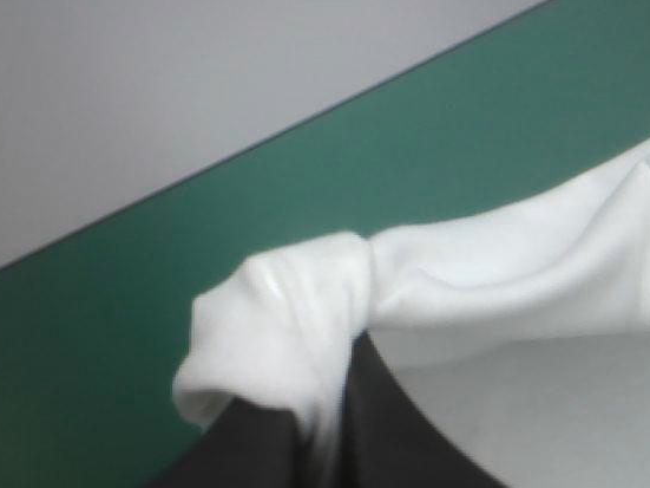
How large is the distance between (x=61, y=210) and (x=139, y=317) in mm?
90

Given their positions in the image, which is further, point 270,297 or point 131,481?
point 131,481

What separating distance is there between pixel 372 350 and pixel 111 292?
0.777 feet

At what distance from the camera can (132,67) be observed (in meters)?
0.388

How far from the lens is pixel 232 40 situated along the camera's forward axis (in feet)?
1.282

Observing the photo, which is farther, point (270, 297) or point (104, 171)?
point (104, 171)

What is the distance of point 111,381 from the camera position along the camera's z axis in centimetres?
28.6

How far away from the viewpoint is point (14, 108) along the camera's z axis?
38.1 centimetres

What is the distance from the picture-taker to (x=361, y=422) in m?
0.083

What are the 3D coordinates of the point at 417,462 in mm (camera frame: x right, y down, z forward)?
(11, 26, 72)

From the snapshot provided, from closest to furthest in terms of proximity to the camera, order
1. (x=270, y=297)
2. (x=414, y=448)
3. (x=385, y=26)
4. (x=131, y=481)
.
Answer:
(x=414, y=448), (x=270, y=297), (x=131, y=481), (x=385, y=26)

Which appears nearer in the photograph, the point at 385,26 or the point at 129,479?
the point at 129,479

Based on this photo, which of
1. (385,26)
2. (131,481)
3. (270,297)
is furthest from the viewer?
(385,26)

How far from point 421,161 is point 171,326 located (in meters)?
0.162

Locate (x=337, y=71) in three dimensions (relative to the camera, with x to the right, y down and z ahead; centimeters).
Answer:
(0.8, -11.0, 36.8)

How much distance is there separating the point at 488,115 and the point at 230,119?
155 millimetres

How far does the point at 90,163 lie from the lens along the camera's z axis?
352 mm

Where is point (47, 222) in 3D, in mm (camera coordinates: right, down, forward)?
(-159, -12, 335)

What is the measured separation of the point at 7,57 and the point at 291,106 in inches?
8.36

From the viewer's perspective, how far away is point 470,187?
0.316m

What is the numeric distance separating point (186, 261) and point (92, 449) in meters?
0.098

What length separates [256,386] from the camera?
0.296 ft

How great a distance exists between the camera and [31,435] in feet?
0.907
